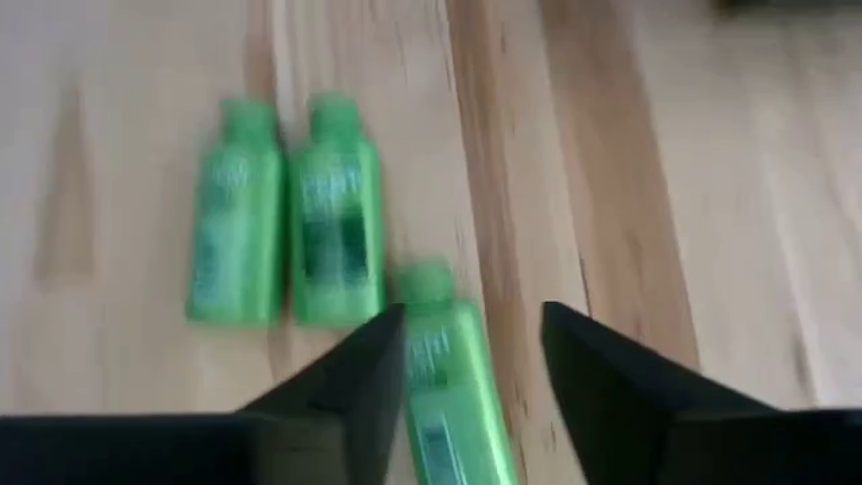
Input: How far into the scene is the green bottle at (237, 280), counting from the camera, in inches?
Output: 6.9 in
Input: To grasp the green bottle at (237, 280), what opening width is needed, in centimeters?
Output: 3.4 cm
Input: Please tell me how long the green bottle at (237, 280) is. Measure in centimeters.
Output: 9.6 cm
